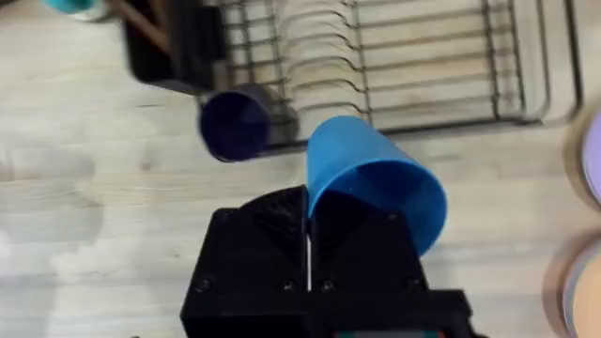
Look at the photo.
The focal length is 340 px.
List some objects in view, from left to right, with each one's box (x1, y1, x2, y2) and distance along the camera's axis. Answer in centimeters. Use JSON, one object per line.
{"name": "black wire dish rack", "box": [199, 0, 583, 154], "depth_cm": 45.0}
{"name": "dark blue cup", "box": [199, 84, 298, 162], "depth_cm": 44.3}

